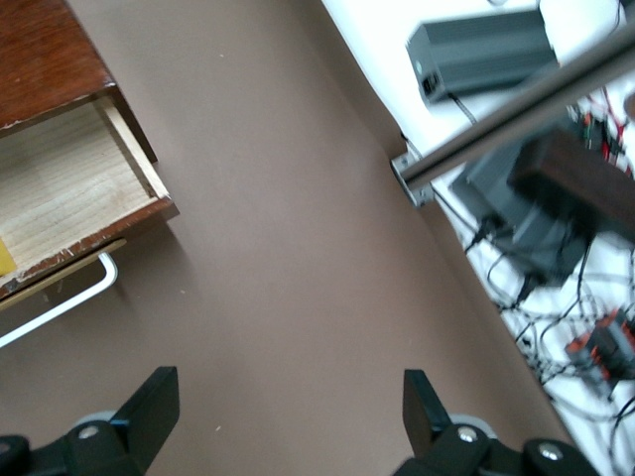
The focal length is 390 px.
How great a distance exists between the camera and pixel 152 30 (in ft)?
1.86

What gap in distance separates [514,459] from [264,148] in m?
0.54

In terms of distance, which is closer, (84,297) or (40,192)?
(84,297)

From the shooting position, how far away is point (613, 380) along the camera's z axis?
0.59 m

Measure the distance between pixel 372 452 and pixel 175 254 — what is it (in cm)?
40.2

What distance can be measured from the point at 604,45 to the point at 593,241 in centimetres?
43.3

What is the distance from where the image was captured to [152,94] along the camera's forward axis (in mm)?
552

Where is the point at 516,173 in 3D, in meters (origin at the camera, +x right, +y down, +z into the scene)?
(0.288, -0.098, 0.560)

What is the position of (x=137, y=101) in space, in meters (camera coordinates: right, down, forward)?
(-0.261, -0.197, 0.545)

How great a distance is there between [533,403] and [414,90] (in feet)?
1.79

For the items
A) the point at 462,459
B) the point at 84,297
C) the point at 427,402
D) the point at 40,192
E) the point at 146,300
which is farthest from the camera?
the point at 146,300

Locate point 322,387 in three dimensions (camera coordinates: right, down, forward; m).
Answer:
(0.004, 0.213, 0.552)

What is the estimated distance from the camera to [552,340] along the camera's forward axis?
59.9 centimetres

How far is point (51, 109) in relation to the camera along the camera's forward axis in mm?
315

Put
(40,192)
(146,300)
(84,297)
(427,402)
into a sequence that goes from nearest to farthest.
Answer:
1. (427,402)
2. (84,297)
3. (40,192)
4. (146,300)

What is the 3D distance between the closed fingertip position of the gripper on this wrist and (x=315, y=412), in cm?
42.4

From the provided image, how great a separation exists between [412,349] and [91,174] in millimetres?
491

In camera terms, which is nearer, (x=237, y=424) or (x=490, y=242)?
(x=237, y=424)

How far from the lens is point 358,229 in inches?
23.61

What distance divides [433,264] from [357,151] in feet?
0.72

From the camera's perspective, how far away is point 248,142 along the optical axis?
576 mm

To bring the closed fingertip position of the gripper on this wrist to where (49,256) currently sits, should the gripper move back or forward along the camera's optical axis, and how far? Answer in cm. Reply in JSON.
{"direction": "forward", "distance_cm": 15.8}

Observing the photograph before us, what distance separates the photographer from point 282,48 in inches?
24.11

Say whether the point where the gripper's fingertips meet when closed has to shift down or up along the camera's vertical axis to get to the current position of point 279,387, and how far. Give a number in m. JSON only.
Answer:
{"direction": "down", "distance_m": 0.148}

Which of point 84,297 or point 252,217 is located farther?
point 252,217

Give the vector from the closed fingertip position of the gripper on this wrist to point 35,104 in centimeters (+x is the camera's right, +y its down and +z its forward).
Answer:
(-22.3, -17.1, 14.8)

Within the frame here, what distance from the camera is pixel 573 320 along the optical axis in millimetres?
601
